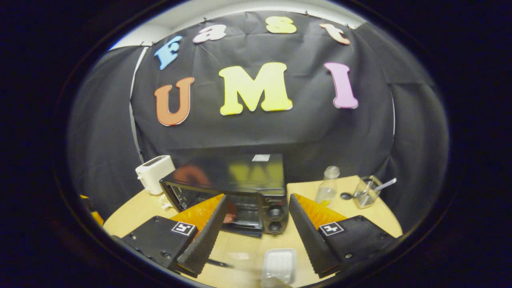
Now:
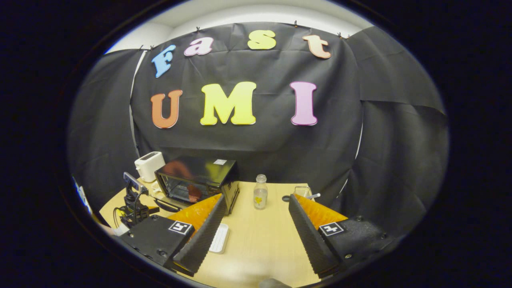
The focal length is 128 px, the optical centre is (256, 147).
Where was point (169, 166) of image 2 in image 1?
[180, 172]
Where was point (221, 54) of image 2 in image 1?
[238, 38]
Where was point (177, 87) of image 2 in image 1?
[186, 75]
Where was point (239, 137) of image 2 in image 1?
[273, 126]
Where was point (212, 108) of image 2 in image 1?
[235, 93]
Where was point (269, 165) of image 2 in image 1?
[314, 158]
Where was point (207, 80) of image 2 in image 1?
[224, 63]
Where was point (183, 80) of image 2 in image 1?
[194, 66]
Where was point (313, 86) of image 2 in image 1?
[346, 68]
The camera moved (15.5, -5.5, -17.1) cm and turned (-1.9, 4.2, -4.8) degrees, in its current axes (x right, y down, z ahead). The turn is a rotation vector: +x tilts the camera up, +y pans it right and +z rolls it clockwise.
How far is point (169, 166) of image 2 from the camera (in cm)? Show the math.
In image 1: (180, 172)
Lens distortion: too large to triangulate
Depth ~ 50.0 cm
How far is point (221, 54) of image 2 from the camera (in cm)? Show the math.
In image 1: (238, 38)
Lens distortion: too large to triangulate
Depth ~ 61.6 cm
